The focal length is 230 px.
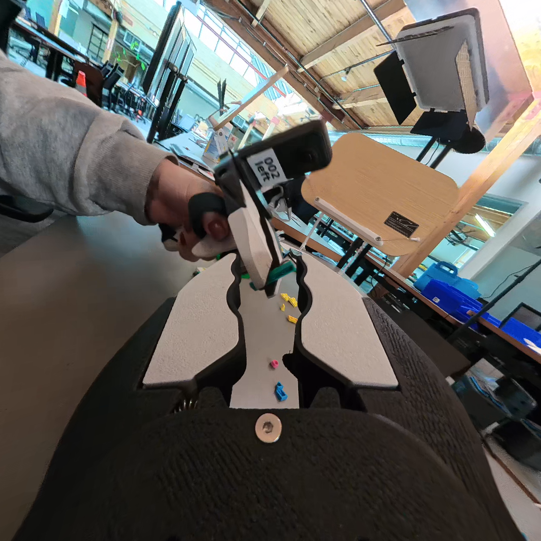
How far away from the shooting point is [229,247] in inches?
6.56

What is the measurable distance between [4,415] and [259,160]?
0.798 ft

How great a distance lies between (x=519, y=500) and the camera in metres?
0.268

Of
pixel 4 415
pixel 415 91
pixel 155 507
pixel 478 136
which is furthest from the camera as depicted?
pixel 478 136

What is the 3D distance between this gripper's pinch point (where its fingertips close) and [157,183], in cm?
14.7

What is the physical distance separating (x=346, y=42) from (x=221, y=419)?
17.185 ft

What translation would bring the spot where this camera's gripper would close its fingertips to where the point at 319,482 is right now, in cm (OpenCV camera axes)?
(1.0, 4.7, -10.2)

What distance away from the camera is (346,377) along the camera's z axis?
64 millimetres

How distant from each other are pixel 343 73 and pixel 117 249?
20.895 ft

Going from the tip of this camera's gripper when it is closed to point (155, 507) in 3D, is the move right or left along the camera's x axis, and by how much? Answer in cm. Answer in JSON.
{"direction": "left", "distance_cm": 2.0}

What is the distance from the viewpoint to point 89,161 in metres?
0.202

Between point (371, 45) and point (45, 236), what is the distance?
5.385m

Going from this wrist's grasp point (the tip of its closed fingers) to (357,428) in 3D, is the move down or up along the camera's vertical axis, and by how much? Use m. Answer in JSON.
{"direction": "down", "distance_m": 0.043}

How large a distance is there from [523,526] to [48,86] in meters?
0.634

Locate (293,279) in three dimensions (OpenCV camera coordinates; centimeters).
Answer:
(5.0, 1.9, 48.9)

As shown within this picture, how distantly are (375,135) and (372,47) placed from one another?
4.679 feet

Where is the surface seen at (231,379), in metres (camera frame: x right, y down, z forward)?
(-0.013, 0.035, 0.073)

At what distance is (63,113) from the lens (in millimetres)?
196

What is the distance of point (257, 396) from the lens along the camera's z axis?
186mm

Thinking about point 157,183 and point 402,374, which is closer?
point 402,374

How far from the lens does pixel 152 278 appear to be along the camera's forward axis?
23.7cm

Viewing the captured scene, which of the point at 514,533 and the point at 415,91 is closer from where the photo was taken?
the point at 514,533

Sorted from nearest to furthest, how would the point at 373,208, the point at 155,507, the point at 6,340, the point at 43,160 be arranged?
the point at 155,507, the point at 6,340, the point at 43,160, the point at 373,208

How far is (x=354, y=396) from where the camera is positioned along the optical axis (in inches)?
2.46

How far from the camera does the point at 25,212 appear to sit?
262 mm

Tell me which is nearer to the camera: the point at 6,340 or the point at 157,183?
the point at 6,340

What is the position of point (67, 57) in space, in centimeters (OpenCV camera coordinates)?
(-270.7, -283.9, 302.7)
